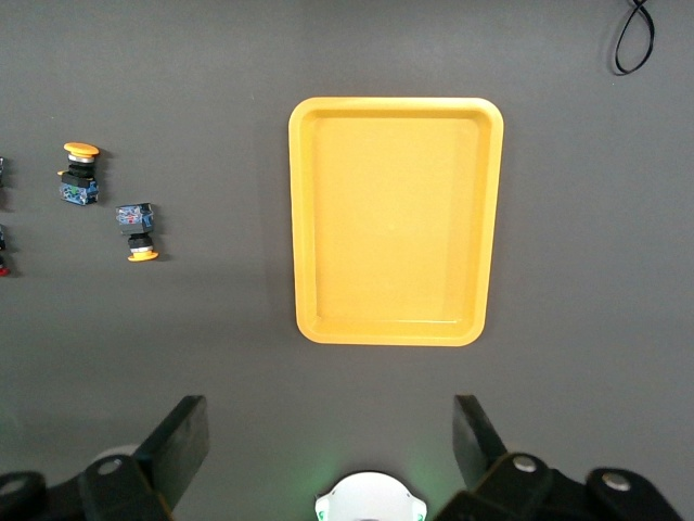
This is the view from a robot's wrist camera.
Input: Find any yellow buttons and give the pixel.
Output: [78, 175]
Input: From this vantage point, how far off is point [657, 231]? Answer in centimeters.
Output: 56.3 cm.
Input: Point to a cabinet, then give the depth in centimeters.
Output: I can't tell, because I don't see any cabinet.
